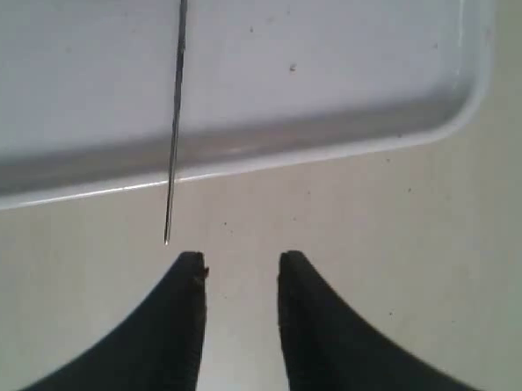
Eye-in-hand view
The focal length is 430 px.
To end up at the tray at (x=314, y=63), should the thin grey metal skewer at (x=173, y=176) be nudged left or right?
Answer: Right
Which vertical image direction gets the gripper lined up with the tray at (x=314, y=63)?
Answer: Up
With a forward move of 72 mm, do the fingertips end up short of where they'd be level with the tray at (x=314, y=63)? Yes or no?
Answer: Yes
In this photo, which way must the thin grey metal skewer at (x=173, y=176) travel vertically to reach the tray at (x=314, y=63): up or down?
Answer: Up
